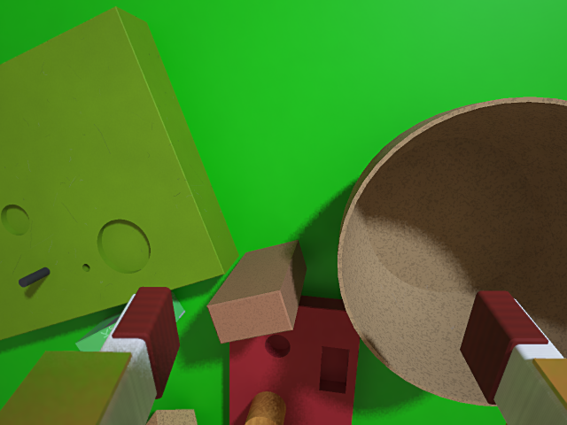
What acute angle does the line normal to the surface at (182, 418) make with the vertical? 90°
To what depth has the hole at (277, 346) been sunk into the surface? 1 centimetre
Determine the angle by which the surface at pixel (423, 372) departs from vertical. 1°
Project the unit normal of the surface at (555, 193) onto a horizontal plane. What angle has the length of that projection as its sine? 69°
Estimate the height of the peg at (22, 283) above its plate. 2 centimetres
